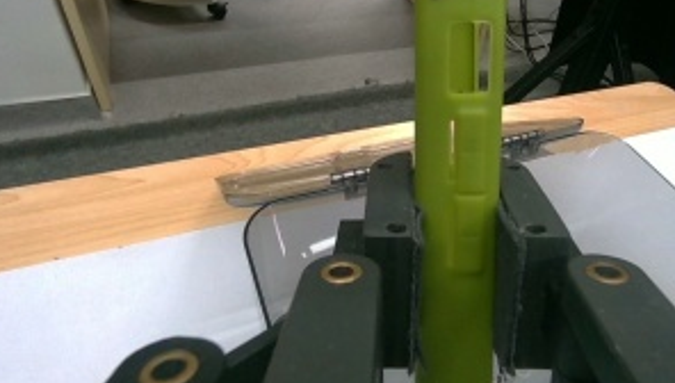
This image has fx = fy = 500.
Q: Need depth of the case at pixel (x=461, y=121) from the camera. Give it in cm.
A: 8.3 cm.
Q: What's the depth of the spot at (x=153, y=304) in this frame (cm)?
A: 31.1 cm.
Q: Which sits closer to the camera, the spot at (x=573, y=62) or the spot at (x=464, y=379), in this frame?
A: The spot at (x=464, y=379).
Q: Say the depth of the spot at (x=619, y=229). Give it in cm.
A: 29.9 cm.
